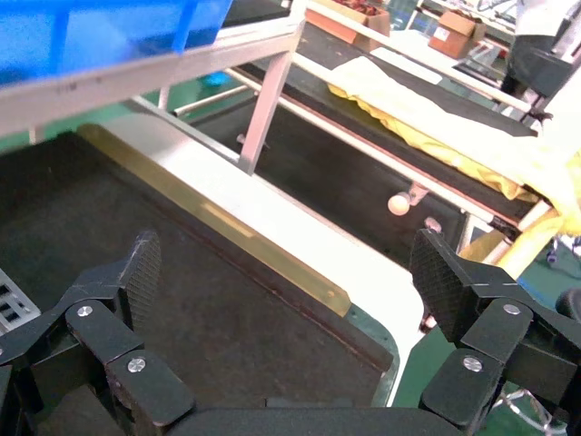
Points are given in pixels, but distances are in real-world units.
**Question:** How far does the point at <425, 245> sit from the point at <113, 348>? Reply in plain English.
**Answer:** roughly 111 millimetres

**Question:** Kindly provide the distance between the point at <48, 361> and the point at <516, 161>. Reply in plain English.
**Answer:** That's roughly 1001 millimetres.

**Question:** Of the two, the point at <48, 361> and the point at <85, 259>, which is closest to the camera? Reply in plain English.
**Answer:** The point at <48, 361>, I think.

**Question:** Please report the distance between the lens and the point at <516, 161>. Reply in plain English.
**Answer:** Roughly 907 millimetres.

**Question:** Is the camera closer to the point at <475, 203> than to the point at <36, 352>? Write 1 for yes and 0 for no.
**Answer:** 0

